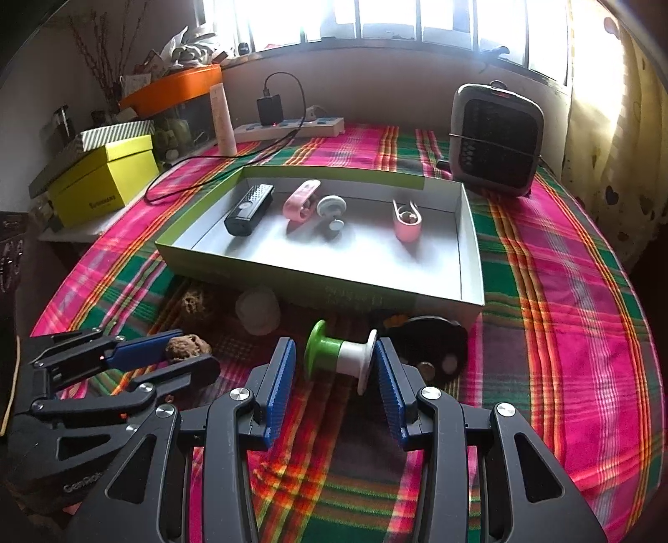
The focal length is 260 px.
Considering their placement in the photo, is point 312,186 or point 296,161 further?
point 296,161

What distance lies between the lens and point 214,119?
0.358m

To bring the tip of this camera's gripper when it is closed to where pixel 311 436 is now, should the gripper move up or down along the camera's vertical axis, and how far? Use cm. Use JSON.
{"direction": "down", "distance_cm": 4.2}

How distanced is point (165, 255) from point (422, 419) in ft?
0.687

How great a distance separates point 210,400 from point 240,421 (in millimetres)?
77

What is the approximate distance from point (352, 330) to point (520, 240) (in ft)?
0.629

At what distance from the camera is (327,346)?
119mm

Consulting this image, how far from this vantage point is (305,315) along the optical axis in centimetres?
16.4

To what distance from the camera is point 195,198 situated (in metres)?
0.303

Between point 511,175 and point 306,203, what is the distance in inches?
9.51

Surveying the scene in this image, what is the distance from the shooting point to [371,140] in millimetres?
403

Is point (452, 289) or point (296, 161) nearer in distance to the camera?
point (452, 289)

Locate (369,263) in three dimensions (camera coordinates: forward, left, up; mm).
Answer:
(190, -28, 12)

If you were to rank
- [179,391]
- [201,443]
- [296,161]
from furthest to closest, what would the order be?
[296,161] → [179,391] → [201,443]

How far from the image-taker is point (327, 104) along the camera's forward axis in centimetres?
51.7

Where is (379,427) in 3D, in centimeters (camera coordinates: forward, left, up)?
(11.3, -2.4, -7.4)

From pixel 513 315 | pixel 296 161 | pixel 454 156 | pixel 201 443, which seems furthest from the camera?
pixel 296 161

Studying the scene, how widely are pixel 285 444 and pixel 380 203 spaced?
0.725ft

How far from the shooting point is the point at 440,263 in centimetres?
18.4

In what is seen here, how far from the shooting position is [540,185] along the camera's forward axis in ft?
0.964

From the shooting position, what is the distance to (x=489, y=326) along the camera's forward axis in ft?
0.476

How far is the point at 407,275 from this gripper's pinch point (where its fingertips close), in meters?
0.083

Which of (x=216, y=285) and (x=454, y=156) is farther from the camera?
(x=454, y=156)

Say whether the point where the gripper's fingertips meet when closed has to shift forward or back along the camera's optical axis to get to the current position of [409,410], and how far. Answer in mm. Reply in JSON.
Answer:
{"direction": "back", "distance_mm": 58}

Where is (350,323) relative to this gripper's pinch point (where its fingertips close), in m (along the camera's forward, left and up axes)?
(0.028, -0.010, 0.010)

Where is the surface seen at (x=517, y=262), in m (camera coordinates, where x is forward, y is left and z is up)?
(0.181, -0.160, 0.015)

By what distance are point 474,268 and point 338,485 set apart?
144 mm
